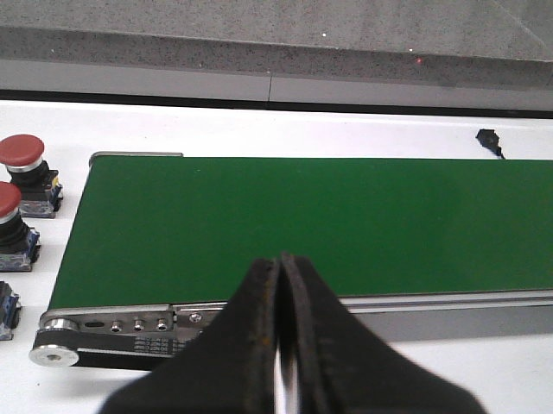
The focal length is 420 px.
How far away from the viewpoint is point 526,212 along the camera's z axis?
0.386m

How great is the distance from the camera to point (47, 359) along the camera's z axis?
26.0 cm

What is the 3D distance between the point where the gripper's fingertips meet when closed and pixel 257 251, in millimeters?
207

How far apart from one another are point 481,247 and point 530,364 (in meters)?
0.108

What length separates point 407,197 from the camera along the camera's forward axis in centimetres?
38.3

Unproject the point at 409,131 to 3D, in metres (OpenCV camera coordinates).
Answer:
(0.178, -0.078, 0.578)

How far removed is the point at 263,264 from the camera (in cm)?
10.7

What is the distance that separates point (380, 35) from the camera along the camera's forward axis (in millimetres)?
560

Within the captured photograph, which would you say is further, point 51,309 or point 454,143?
point 454,143

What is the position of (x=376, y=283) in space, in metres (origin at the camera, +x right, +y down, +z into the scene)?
(0.073, 0.069, 0.313)

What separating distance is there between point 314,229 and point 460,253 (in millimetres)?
117

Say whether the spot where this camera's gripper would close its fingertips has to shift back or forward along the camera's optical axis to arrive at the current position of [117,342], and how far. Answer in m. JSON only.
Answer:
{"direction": "forward", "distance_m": 0.153}

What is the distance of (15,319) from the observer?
328 mm

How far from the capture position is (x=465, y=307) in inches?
12.61

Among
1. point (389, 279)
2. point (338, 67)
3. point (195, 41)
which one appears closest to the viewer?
point (389, 279)

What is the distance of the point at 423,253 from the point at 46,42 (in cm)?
45.6

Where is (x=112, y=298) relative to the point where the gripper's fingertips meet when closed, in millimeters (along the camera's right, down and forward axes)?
(-107, 39, 164)

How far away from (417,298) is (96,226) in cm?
24.4

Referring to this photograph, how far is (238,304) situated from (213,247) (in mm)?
239

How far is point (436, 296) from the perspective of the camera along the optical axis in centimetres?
31.3

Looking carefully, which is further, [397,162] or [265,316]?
[397,162]

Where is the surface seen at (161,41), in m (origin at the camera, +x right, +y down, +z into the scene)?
(-0.133, -0.170, 0.492)

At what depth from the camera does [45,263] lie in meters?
0.373

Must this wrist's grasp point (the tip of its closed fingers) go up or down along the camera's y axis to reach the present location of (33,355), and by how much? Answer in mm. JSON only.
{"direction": "down", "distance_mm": 66}

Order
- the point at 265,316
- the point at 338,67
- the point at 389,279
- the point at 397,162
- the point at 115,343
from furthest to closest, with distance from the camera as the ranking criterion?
1. the point at 338,67
2. the point at 397,162
3. the point at 389,279
4. the point at 115,343
5. the point at 265,316

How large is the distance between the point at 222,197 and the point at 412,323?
0.198m

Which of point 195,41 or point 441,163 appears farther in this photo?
point 195,41
